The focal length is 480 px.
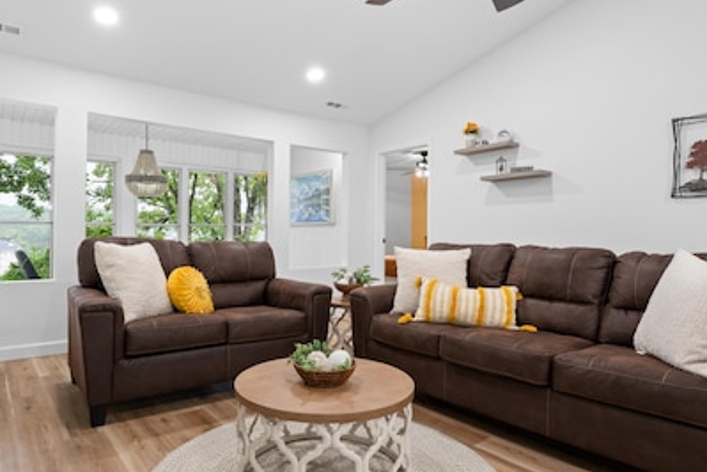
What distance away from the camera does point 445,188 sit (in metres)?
5.15

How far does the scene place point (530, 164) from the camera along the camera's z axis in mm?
4483

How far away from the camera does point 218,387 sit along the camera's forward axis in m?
3.29

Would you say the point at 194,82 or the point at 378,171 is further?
the point at 378,171

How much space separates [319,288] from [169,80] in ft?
8.22

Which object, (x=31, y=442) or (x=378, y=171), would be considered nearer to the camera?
(x=31, y=442)

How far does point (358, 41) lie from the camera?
14.1ft

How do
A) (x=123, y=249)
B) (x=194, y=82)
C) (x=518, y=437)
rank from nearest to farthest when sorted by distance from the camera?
1. (x=518, y=437)
2. (x=123, y=249)
3. (x=194, y=82)

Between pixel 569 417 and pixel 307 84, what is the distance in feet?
12.5

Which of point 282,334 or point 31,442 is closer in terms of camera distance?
point 31,442

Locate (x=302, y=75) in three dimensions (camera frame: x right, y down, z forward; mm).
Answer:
(-521, -1575, 4694)

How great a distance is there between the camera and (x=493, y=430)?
2.66 meters

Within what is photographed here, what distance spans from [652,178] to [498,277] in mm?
1567

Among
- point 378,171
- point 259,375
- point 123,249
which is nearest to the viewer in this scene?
point 259,375

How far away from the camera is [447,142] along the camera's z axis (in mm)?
5180

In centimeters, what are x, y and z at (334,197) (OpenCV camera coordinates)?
(-29, -52, 652)

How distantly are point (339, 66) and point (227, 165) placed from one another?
9.83 feet

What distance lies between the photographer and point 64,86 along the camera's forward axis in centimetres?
387

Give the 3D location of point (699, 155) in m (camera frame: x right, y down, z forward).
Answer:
(2.43, -0.57, 3.55)

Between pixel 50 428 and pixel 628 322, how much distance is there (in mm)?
3133

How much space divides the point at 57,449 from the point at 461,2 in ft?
13.5

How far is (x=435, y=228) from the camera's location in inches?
208

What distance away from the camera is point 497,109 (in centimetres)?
473
